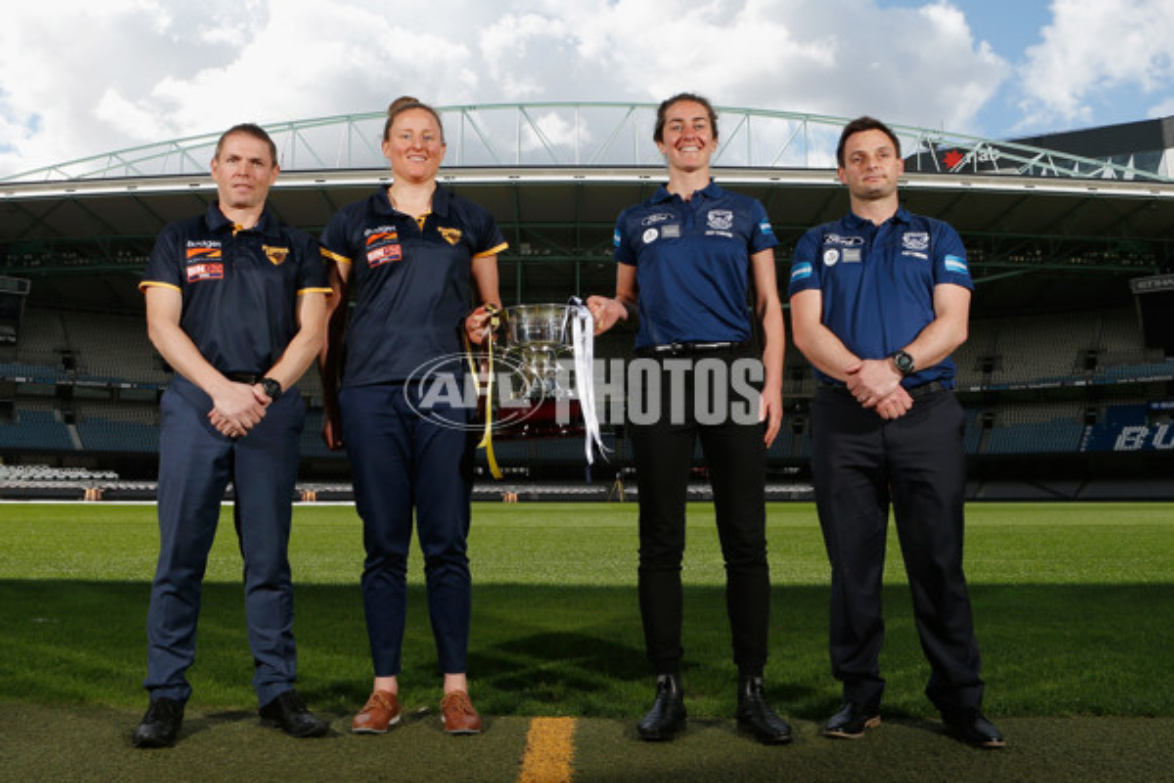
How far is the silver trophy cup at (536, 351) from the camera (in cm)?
339.3
